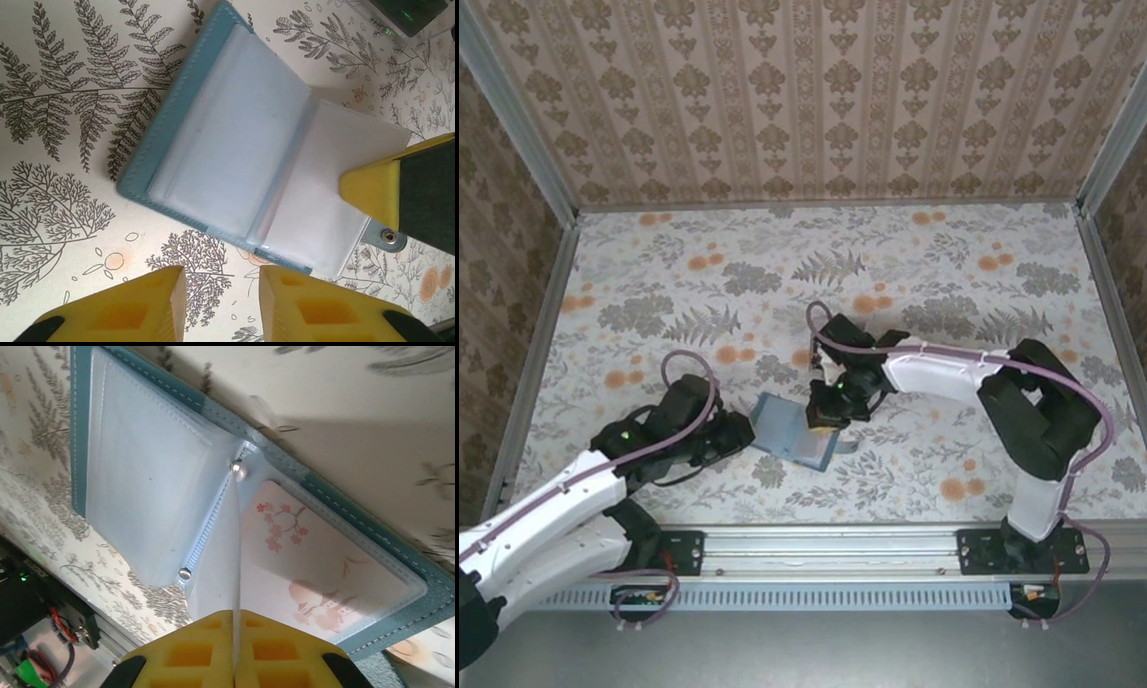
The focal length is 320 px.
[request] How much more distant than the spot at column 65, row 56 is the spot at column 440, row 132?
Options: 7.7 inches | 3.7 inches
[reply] 7.7 inches
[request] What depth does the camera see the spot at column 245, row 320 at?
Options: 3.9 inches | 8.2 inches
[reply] 8.2 inches
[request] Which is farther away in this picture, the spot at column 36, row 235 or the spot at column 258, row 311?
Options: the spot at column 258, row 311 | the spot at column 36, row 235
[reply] the spot at column 258, row 311
